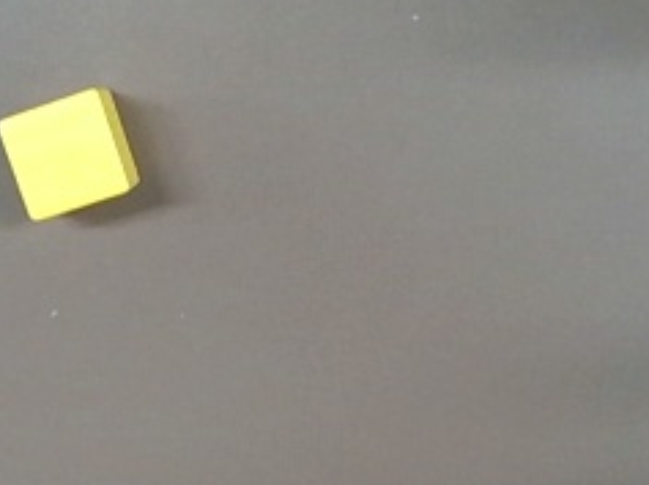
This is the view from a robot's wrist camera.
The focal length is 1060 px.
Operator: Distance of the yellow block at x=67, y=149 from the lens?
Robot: 0.493 meters
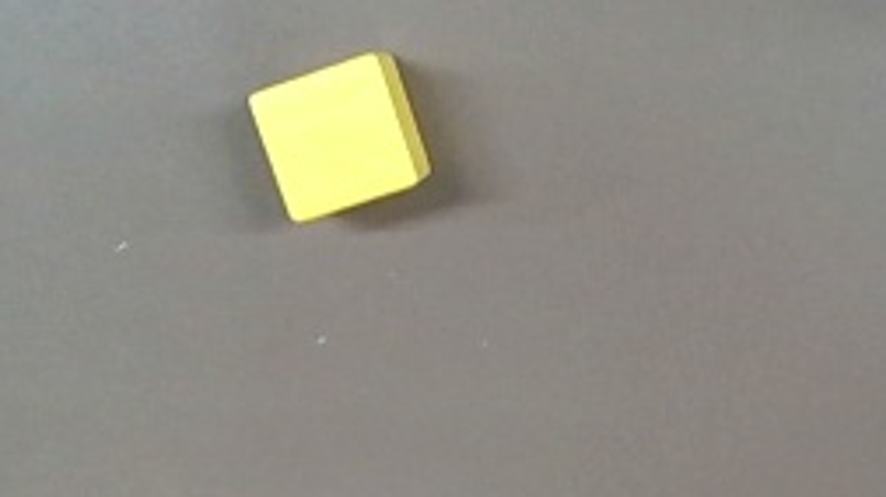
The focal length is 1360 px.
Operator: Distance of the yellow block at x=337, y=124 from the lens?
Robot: 0.492 meters
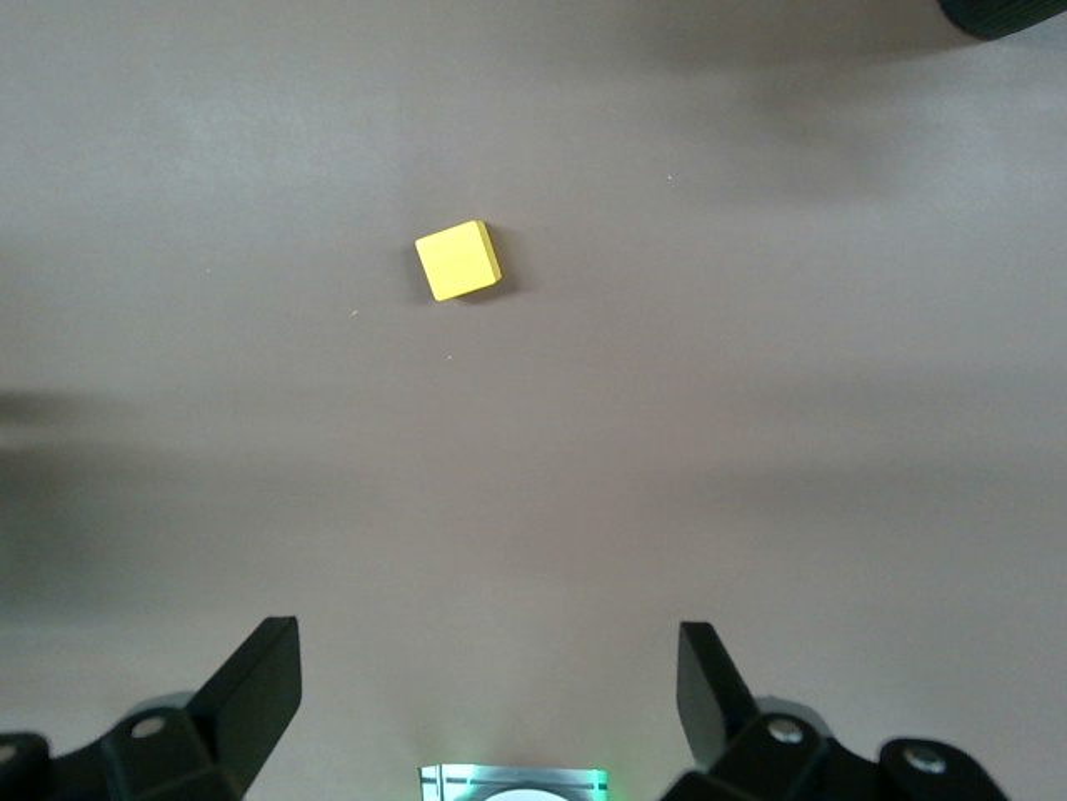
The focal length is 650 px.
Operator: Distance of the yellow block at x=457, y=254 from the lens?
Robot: 0.492 meters
